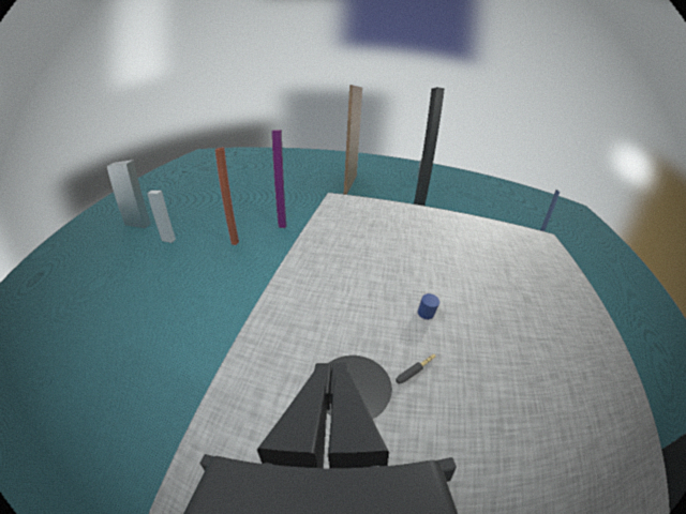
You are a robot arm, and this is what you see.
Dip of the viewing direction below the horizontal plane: 36 degrees
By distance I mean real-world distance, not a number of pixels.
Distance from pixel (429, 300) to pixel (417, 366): 114 millimetres
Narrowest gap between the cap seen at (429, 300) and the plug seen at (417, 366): 70 millimetres
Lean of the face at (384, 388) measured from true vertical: 90 degrees
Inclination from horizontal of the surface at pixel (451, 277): 0 degrees
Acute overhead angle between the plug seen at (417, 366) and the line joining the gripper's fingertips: 32 degrees
